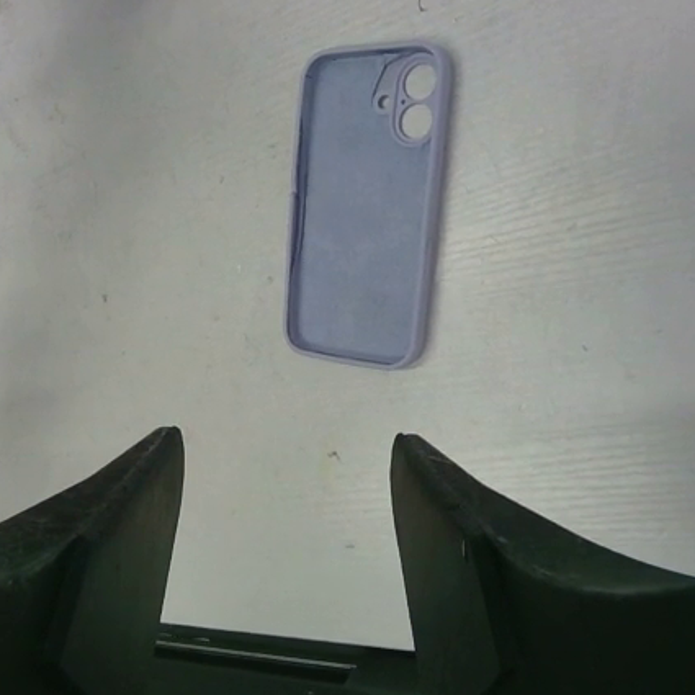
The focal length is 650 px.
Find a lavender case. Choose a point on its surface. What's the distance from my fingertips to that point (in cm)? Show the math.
Where the fingertips would meet: pixel (286, 442), depth ≈ 14.9 cm
Lavender case: pixel (370, 167), depth ≈ 31.2 cm
Ahead = object depth − fingertip depth = 31.2 − 14.9 = 16.3 cm
Right of the fingertips ≈ 3.7 cm
Down from the fingertips ≈ -11.2 cm
Total distance = √(ahead² + right² + down²) = √(16.3² + 3.7² + (-11.2)²) = 20.1 cm
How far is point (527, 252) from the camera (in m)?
0.28
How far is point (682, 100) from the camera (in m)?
0.24
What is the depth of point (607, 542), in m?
0.28
